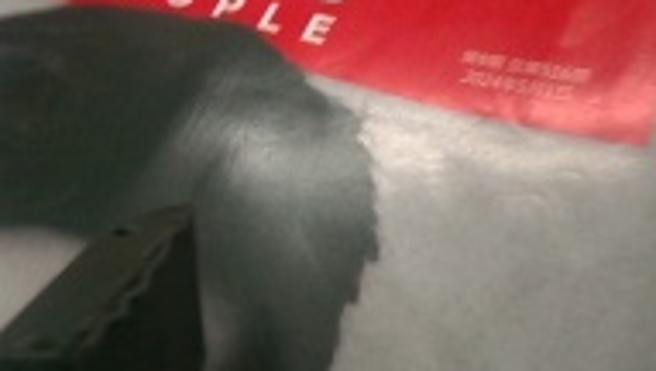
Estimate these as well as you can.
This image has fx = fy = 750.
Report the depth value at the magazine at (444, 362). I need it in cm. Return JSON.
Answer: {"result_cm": 10.1}
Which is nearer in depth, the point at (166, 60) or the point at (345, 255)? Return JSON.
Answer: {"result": "point at (345, 255)"}
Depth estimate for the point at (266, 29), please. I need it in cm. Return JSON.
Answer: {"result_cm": 13.6}
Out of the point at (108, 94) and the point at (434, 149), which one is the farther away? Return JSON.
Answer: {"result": "point at (108, 94)"}
